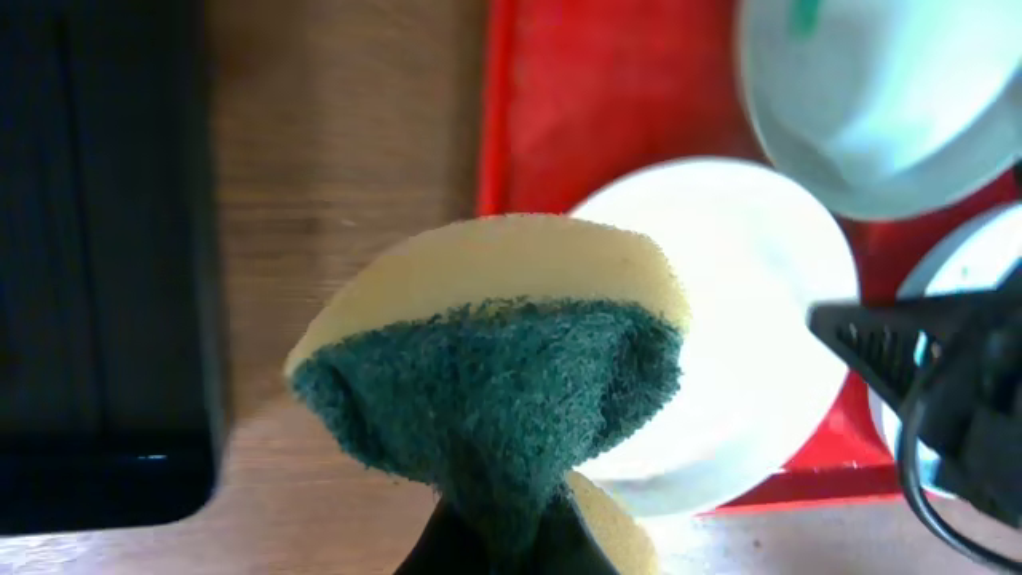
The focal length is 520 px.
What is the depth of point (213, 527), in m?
0.250
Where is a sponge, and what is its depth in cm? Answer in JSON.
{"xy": [481, 366], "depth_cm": 6.6}
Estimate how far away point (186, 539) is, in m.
0.249
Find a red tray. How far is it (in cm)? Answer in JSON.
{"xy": [612, 82], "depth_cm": 23.3}
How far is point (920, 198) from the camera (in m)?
0.272
